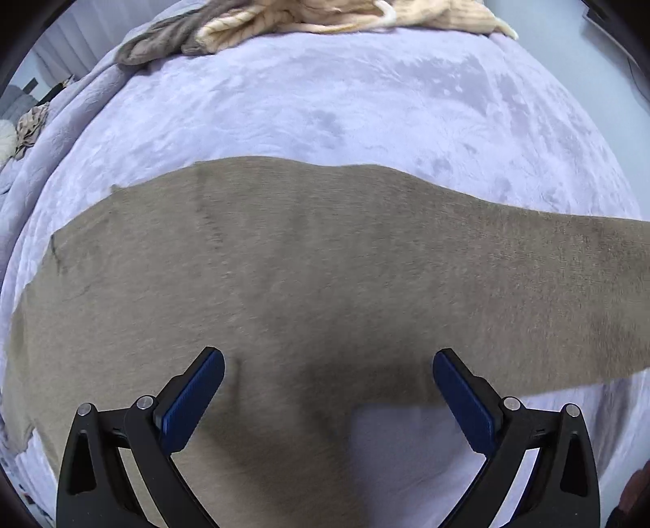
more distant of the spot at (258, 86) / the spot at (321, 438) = spot at (258, 86)
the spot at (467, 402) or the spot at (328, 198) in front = spot at (467, 402)
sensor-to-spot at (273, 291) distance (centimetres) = 14
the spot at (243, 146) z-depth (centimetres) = 17
